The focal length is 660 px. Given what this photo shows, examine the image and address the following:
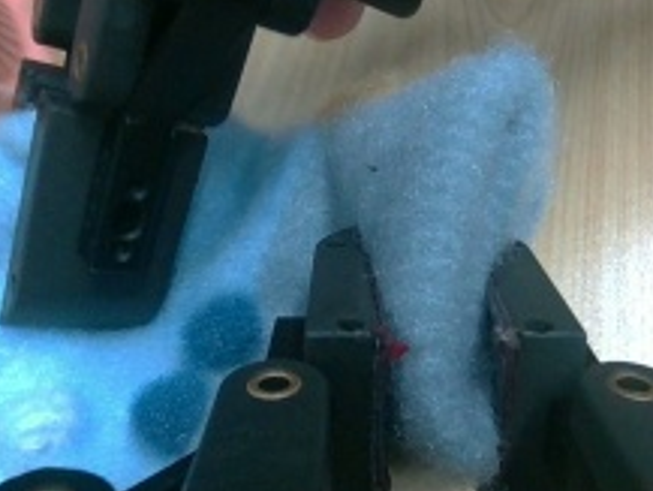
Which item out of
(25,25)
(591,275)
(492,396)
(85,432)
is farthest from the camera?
(25,25)

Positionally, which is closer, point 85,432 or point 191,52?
point 191,52

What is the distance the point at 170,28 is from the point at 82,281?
0.140 ft

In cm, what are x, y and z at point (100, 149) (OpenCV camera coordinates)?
(-3.1, -1.3, 9.2)

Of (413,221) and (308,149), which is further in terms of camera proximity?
(308,149)

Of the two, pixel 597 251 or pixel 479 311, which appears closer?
pixel 479 311

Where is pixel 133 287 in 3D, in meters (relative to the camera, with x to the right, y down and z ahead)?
(-0.030, 0.007, 0.103)

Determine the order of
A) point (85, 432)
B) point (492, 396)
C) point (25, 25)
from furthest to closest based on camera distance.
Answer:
point (25, 25)
point (85, 432)
point (492, 396)

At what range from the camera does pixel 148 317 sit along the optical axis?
0.109m

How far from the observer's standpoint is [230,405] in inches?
2.47

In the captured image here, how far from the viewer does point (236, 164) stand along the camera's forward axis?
0.120 metres

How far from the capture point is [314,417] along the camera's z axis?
6.1 centimetres

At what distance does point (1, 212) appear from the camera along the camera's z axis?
0.107 metres

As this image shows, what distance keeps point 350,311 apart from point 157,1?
43 millimetres

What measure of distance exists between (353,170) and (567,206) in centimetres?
7.4

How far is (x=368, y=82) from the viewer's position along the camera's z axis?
18.4cm

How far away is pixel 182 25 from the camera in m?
0.078

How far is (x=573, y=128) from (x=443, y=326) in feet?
0.349

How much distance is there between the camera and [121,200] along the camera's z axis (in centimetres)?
9.3

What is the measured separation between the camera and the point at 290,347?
0.080 m

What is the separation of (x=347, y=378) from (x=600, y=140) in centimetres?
12.2

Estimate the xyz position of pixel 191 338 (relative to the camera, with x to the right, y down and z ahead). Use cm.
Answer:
(-2.1, 1.5, 10.4)
